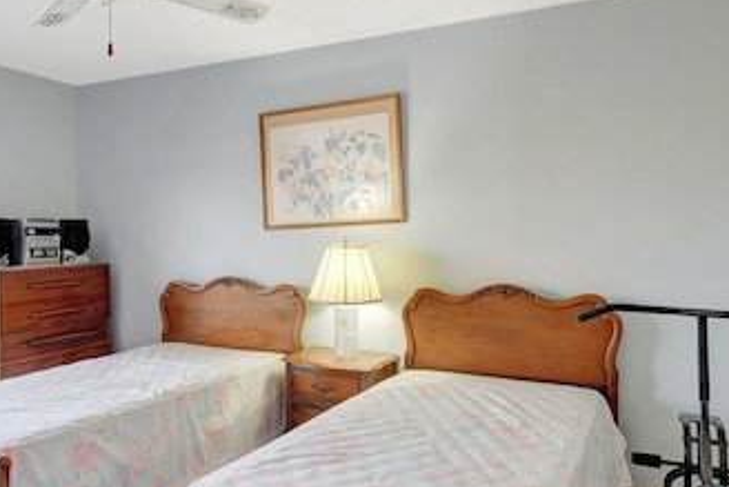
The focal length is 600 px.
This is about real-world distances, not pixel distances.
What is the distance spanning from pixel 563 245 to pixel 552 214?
0.17 meters

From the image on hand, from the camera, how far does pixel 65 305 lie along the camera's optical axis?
3.98 meters

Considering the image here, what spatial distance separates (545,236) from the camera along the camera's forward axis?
3.28m

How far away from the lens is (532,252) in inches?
130

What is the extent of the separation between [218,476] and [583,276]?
7.02 feet

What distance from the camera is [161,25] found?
3.27m

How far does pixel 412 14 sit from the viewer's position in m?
3.27

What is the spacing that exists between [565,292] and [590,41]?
4.24ft

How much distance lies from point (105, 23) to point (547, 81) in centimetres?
242

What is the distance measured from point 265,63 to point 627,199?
2.33 m

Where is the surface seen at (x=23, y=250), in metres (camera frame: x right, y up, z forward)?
(-2.27, -0.04, 3.79)

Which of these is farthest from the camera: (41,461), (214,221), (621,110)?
(214,221)

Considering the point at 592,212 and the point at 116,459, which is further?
the point at 592,212

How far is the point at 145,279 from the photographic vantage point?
4318 mm

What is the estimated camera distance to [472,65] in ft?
11.1

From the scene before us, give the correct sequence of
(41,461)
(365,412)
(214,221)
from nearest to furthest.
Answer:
(41,461) → (365,412) → (214,221)

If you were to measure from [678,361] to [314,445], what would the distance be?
6.26 feet

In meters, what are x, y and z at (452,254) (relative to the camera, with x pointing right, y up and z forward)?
(0.48, -0.06, 3.47)

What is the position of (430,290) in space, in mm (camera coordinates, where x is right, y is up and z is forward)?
(353, -261, 3441)

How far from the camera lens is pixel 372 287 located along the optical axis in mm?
3425

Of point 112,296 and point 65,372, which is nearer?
point 65,372

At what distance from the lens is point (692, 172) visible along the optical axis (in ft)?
9.92
